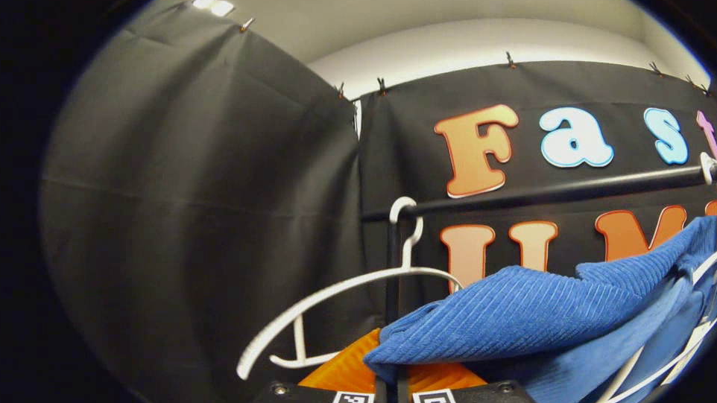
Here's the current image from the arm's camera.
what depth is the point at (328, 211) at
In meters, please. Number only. 0.74
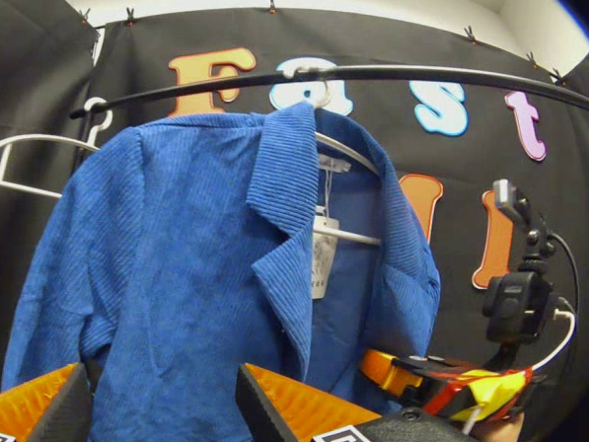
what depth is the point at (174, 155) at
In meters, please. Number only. 0.22
